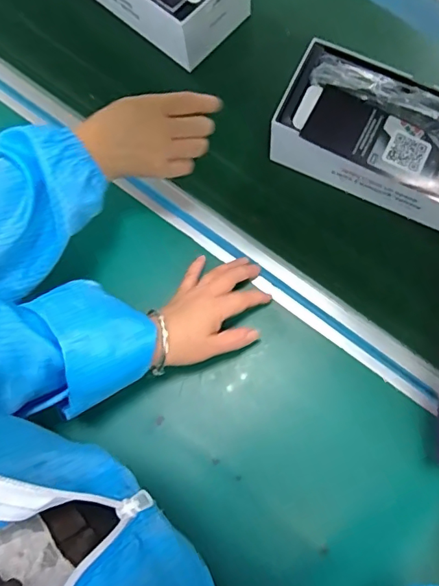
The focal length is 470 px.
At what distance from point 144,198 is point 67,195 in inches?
4.27

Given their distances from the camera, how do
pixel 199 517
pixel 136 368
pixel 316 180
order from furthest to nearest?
pixel 316 180 → pixel 199 517 → pixel 136 368

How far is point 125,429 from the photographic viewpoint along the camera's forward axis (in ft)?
1.613

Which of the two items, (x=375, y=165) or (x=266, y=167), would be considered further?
(x=266, y=167)

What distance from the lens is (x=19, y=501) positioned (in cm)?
19.7

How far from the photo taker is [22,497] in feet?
0.648

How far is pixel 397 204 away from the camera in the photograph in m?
0.517

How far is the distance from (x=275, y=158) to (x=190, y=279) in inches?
7.25

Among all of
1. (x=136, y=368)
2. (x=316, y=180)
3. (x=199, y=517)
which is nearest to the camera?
(x=136, y=368)

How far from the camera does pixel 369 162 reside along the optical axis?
47.6cm

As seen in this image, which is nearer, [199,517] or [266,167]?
[199,517]

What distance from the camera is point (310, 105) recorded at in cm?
49.9

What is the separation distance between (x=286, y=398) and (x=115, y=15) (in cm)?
50.4

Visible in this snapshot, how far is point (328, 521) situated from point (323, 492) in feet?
0.098

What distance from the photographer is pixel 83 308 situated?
0.436 meters

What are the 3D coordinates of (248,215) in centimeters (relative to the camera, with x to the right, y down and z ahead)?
(3.6, -9.0, 55.9)

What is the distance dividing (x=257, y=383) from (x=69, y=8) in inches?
19.74

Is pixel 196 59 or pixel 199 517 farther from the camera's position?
pixel 196 59

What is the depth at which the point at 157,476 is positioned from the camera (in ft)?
1.626

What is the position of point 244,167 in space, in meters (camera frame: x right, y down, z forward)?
(0.033, -0.150, 0.574)

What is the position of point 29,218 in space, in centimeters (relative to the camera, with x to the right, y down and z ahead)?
(-16.6, -6.5, 44.5)

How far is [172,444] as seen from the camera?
19.62 inches

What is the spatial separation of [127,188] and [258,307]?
19.1 cm
